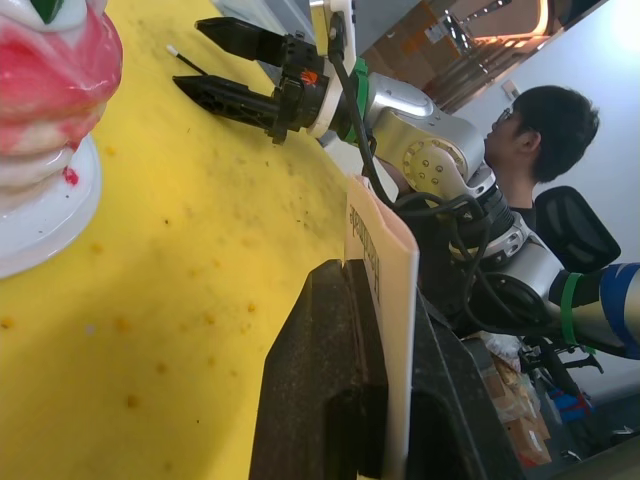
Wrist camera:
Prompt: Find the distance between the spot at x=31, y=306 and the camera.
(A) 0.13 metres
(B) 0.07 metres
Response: A

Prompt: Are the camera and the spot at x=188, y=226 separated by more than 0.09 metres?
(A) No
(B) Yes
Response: B

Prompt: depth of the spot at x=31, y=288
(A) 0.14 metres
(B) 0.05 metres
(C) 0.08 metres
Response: A

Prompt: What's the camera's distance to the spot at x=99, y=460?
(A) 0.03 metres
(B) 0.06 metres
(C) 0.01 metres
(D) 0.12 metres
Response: D

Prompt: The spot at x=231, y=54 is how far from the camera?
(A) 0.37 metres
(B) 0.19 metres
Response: A

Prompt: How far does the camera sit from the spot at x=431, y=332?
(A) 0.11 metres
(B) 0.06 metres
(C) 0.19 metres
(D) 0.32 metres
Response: B

